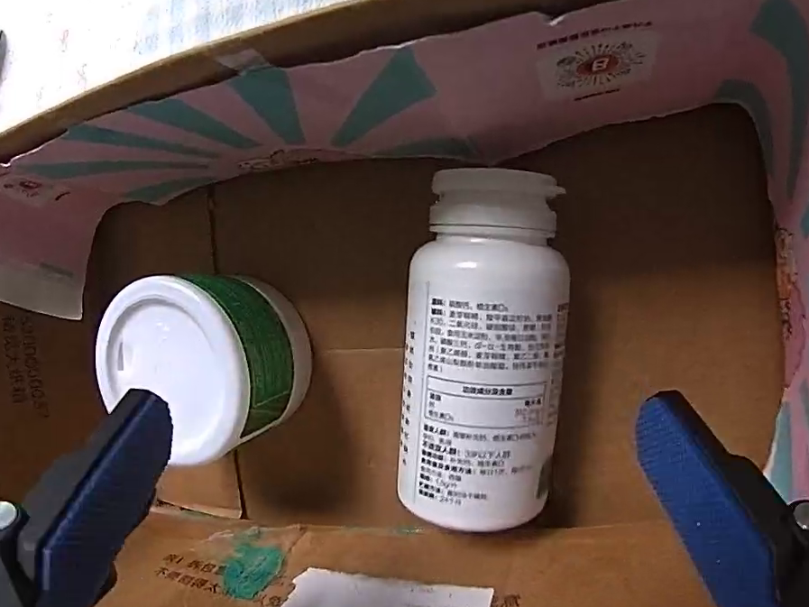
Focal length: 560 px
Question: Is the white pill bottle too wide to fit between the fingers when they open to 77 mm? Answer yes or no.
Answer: No.

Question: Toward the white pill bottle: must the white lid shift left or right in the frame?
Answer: Right.

